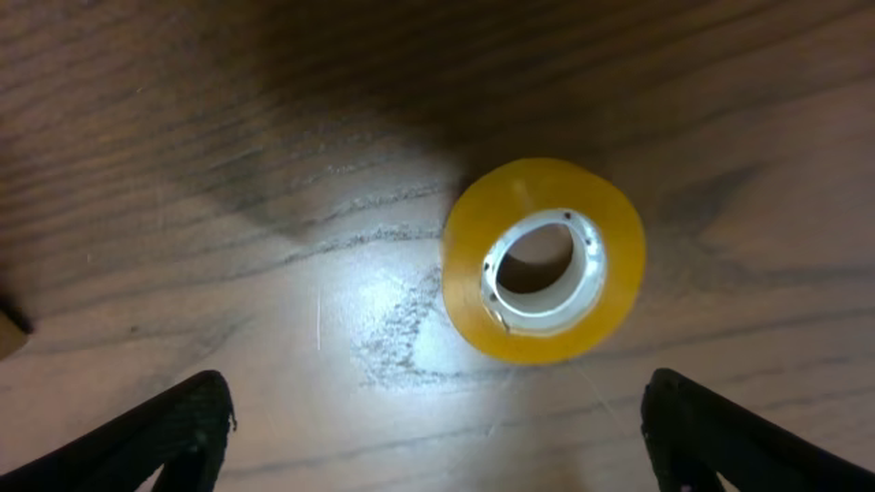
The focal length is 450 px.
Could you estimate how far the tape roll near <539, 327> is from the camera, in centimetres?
12.3 centimetres
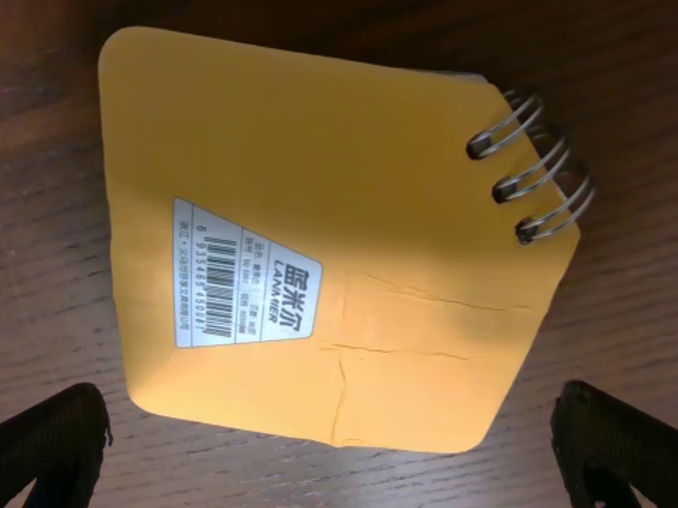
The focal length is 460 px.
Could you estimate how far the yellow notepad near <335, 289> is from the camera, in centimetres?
8.2 centimetres
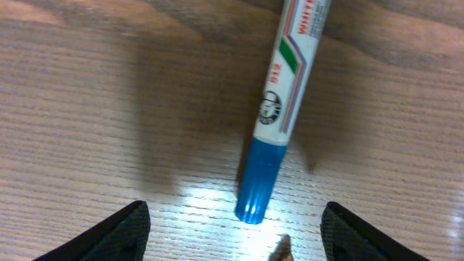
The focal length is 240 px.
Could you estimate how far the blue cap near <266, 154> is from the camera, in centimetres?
9.5 centimetres
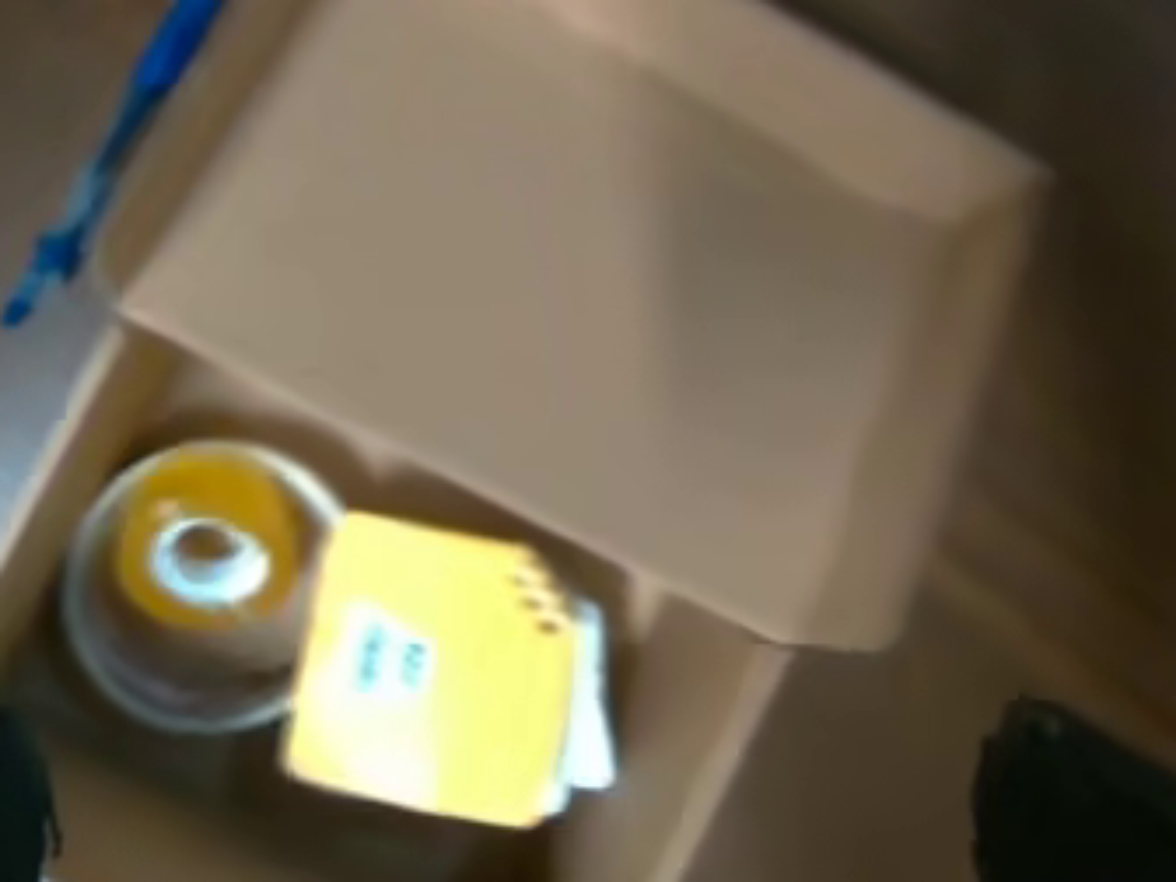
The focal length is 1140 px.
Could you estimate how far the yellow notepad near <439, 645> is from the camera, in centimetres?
33.2 centimetres
